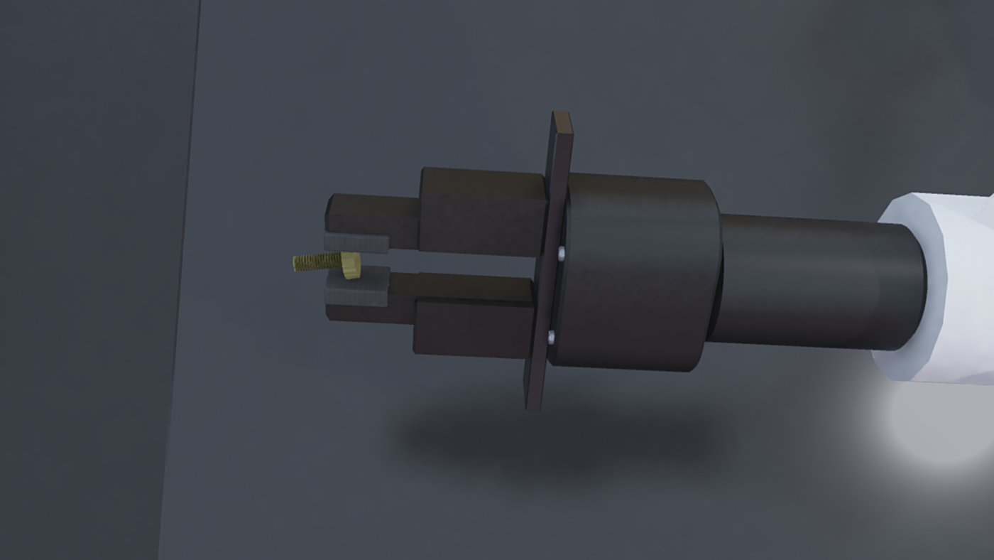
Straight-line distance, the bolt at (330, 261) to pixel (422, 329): 4.1 centimetres.
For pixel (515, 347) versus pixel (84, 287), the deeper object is pixel (84, 287).
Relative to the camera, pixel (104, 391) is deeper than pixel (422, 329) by 92.5 centimetres.
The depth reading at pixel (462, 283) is 38.2 centimetres.
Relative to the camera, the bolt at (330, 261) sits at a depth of 37.1 centimetres.
